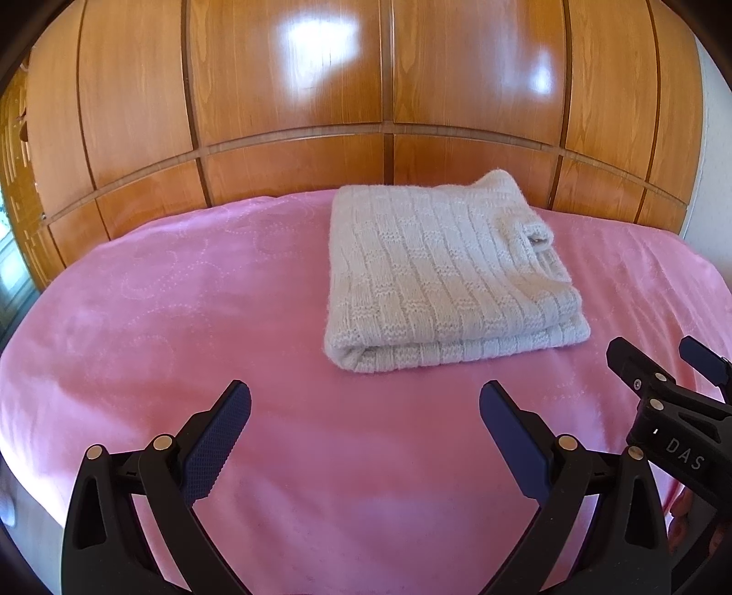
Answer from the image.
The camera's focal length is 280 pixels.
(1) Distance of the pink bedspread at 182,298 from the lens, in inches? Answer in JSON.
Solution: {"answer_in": 11.6}
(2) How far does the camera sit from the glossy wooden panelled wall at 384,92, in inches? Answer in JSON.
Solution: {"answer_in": 16.1}
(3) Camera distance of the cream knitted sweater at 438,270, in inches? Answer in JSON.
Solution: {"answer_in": 8.7}
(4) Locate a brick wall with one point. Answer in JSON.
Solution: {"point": null}
